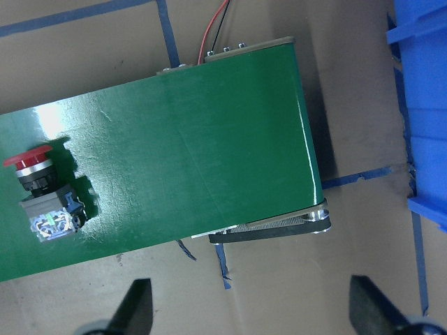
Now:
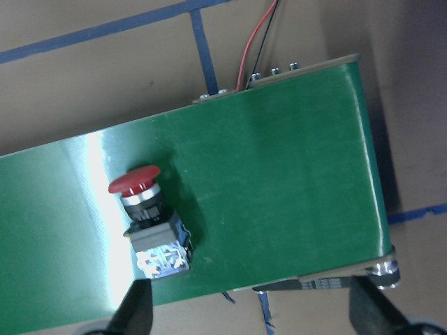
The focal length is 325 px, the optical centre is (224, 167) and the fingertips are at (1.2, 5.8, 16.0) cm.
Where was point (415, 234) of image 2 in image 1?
[350, 196]
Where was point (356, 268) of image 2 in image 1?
[294, 215]
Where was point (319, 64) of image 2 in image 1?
[262, 44]
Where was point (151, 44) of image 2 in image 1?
[122, 27]
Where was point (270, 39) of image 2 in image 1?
[226, 26]
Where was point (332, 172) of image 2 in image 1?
[271, 136]
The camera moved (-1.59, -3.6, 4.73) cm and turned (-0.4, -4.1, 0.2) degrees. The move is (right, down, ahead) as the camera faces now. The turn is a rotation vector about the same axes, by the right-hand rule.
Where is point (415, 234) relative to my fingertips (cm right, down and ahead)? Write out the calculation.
Match in image 1: (350, 196)
Lens distortion: small
Without the rotation = (350, 196) rotated by (0.4, 4.1, -0.2) degrees = (378, 194)
Parallax in y = 194 − 234 = -40 px
Pixels from centre = 194 − 167 = 27 px
Depth = (focal length × move down − pixels from centre × move ahead) / parallax = (325 × (-3.6) − 27 × 4.73) / (-40) = (-1170 − 127.71) / (-40) = -1297.71 / (-40) = 32.4 cm
Right of the camera = (x − centre x) × depth / focal length = (415 − 224) × 32.4 / 325 = 19.0 cm
Down from the camera = (y − centre y) × depth / focal length = (234 − 167) × 32.4 / 325 = 6.7 cm
Offset = (right, down, depth) − fingertips = (19.0, 6.7, 32.4) − (1.2, 5.8, 16.0) = (17.8, 0.9, 16.4) cm
Between the fingers? no
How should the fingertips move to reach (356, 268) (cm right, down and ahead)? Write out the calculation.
Match in image 1: (294, 215)
Lens distortion: small
Without the rotation = (294, 215) rotated by (0.4, 4.1, -0.2) degrees = (319, 213)
Parallax in y = 213 − 268 = -55 px
Pixels from centre = 213 − 167 = 46 px
Depth = (focal length × move down − pixels from centre × move ahead) / parallax = (325 × (-3.6) − 46 × 4.73) / (-55) = (-1170 − 217.58) / (-55) = -1387.58 / (-55) = 25.2 cm
Right of the camera = (x − centre x) × depth / focal length = (356 − 224) × 25.2 / 325 = 10.2 cm
Down from the camera = (y − centre y) × depth / focal length = (268 − 167) × 25.2 / 325 = 7.8 cm
Offset = (right, down, depth) − fingertips = (10.2, 7.8, 25.2) − (1.2, 5.8, 16.0) = (9.0, 2.0, 9.2) cm
Between the fingers? no
